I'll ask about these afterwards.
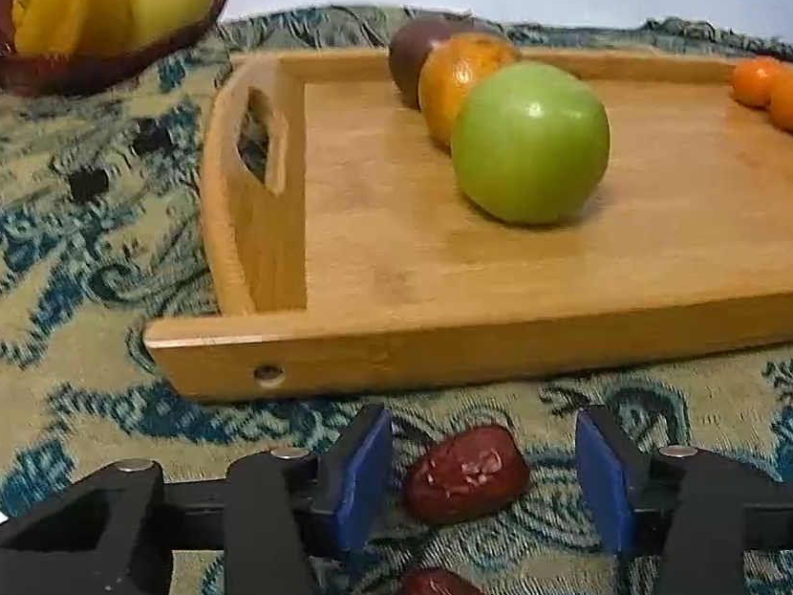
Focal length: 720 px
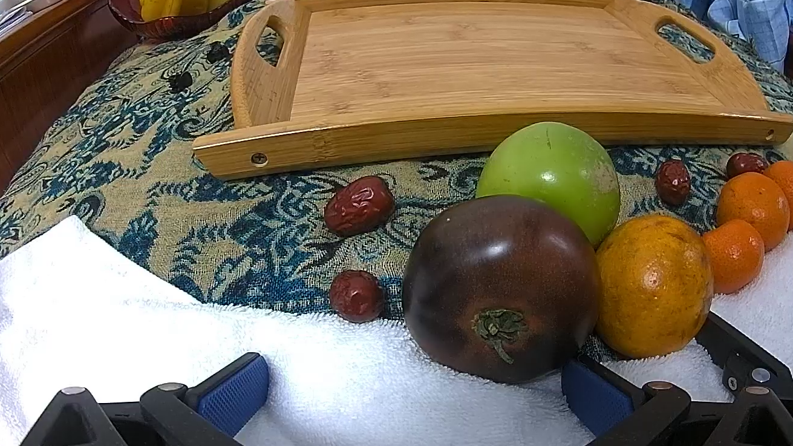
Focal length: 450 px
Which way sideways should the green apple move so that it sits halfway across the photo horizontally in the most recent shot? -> left
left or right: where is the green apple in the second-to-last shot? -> right
